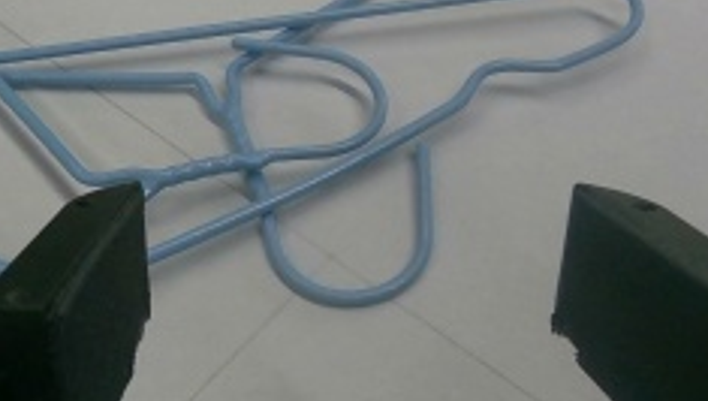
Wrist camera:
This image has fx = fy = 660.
From the lens, the surface at x=272, y=46 is about 238mm away.
The Euclidean distance from the surface at x=552, y=336 to the surface at x=670, y=233 measures 97mm.
Seen from the camera, the surface at x=670, y=233 lies at a depth of 89mm.
Taking depth into account, the surface at x=561, y=122 and the surface at x=272, y=46 are 104mm apart.
The actual distance between the surface at x=381, y=170 and the surface at x=468, y=390 is close to 74mm.
Looking at the surface at x=468, y=390 and the surface at x=561, y=122, the one further back is the surface at x=561, y=122.
Judging by eye, the surface at x=552, y=336 is 180mm from the camera.
